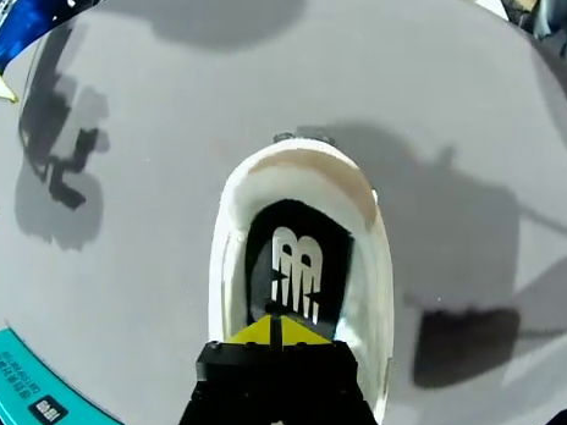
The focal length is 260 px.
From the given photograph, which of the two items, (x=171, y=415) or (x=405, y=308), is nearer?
(x=405, y=308)

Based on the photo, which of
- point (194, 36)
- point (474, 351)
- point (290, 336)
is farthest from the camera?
point (194, 36)

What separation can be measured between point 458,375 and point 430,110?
24.1 centimetres

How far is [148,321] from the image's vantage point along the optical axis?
8.04 inches

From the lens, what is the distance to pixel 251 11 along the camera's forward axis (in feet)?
0.630

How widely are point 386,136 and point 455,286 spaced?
0.432 ft

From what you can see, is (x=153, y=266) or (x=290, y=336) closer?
(x=290, y=336)

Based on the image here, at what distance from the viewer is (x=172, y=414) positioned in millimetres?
204

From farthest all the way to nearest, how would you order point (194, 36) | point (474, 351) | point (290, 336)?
point (194, 36) → point (474, 351) → point (290, 336)

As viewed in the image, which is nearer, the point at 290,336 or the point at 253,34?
the point at 290,336

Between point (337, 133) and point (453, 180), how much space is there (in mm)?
99

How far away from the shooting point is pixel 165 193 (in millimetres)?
201

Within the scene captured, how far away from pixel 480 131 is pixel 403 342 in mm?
190

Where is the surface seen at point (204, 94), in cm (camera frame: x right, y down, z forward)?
(-6.7, -10.0, 19.6)

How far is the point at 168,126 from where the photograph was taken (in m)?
0.201

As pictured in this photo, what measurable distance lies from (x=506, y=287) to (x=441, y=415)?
14.8 cm

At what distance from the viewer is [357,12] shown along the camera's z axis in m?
0.179

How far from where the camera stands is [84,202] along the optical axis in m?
0.215

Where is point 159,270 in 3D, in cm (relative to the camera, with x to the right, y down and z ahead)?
(-10.7, 4.9, 20.2)

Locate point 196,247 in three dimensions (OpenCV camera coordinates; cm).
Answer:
(-7.0, 2.7, 19.7)

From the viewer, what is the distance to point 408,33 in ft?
0.568

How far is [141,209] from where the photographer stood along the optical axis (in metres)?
0.204

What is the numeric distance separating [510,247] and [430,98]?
0.147 metres
